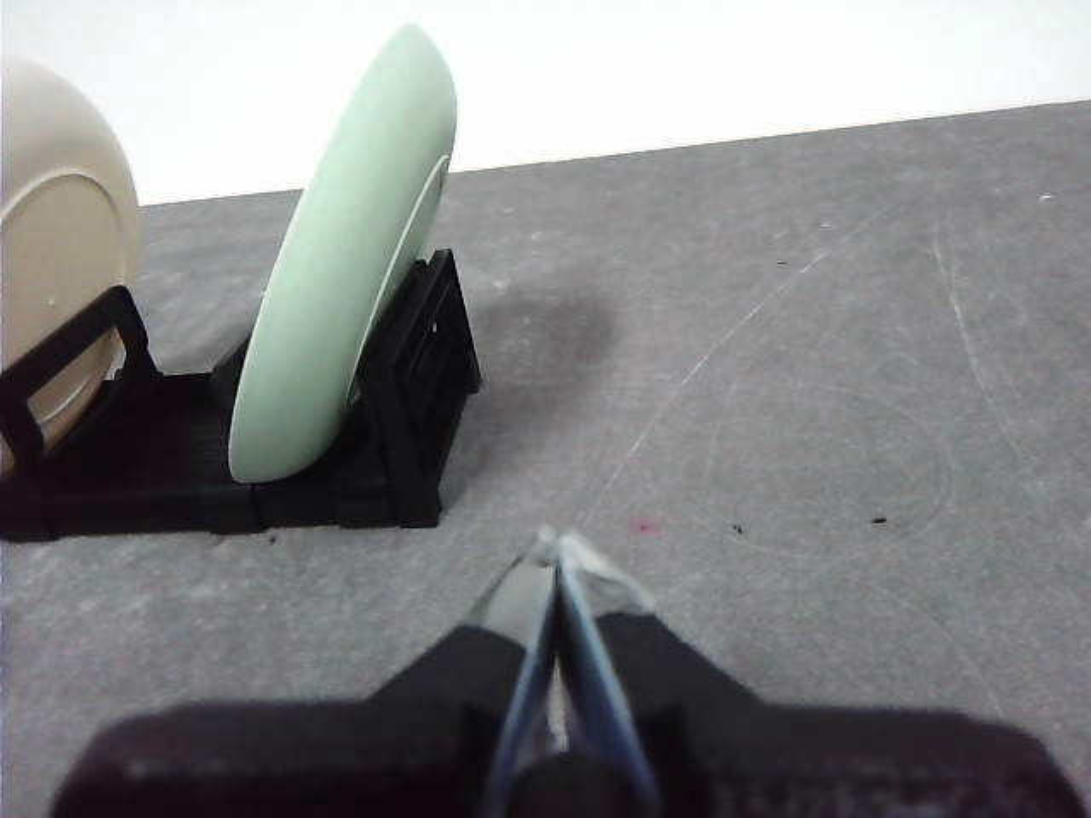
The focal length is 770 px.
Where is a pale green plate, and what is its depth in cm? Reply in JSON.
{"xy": [358, 230], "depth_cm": 24.6}
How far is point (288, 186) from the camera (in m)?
0.788
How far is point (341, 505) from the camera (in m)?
0.327
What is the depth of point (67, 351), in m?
0.364
